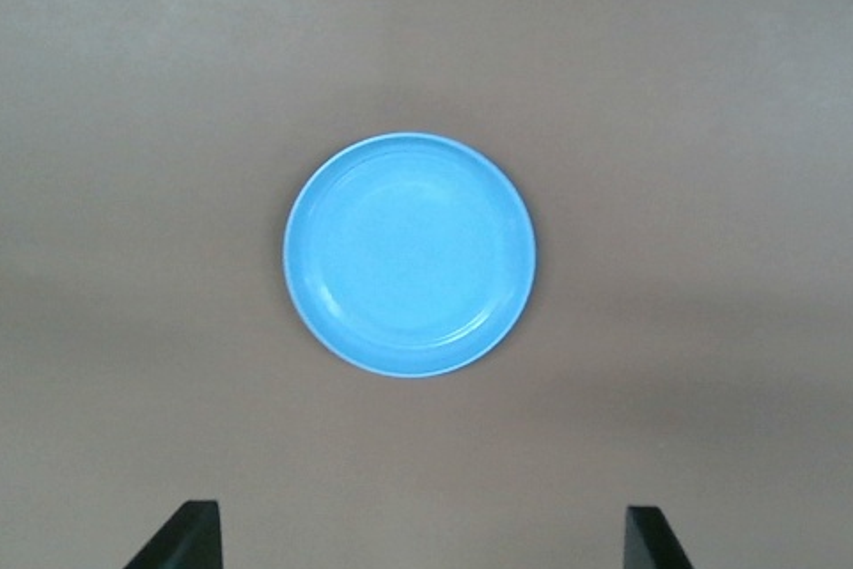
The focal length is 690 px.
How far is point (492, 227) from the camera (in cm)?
56.2
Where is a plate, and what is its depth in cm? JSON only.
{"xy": [412, 254], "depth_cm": 56.7}
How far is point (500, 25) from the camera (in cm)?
53.4
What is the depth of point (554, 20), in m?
0.534
